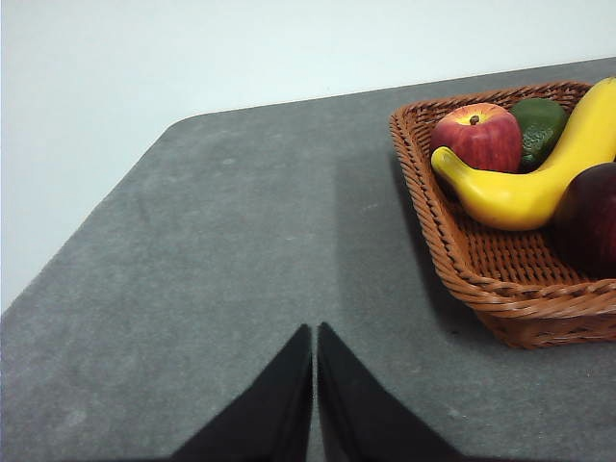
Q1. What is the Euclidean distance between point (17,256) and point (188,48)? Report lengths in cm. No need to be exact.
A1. 54 centimetres

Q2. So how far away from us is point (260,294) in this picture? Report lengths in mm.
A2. 320 millimetres

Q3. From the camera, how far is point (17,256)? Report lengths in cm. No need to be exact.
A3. 85 centimetres

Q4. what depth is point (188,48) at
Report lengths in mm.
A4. 663 millimetres

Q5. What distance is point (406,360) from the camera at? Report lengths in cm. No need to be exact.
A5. 25 centimetres

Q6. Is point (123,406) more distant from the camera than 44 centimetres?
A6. no

